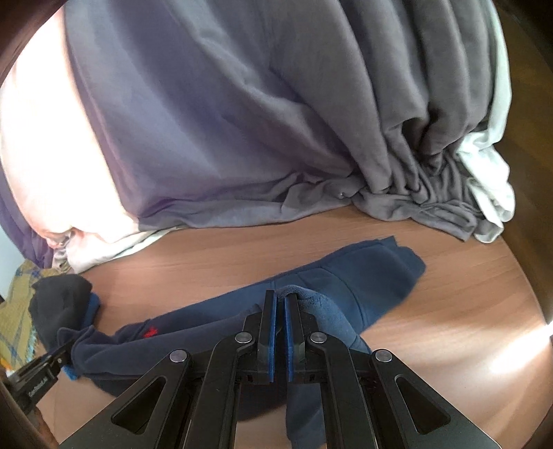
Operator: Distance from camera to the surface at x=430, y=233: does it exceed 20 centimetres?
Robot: Yes.
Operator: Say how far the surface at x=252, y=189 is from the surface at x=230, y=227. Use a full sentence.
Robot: The distance separating the surface at x=252, y=189 and the surface at x=230, y=227 is roughly 8.7 centimetres.
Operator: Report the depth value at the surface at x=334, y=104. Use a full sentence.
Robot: The range from the camera to the surface at x=334, y=104 is 22.0 centimetres.
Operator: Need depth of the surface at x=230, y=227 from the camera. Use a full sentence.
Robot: The distance from the camera to the surface at x=230, y=227 is 41.5 centimetres.
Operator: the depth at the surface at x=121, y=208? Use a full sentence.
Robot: By my estimate, the surface at x=121, y=208 is 41.3 centimetres from the camera.
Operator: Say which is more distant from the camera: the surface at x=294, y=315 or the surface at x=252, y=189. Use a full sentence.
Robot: For the surface at x=294, y=315 versus the surface at x=252, y=189, the deeper object is the surface at x=252, y=189.
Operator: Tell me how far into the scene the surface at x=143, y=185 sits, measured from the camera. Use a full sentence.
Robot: The z-distance from the camera to the surface at x=143, y=185 is 32.1 centimetres.
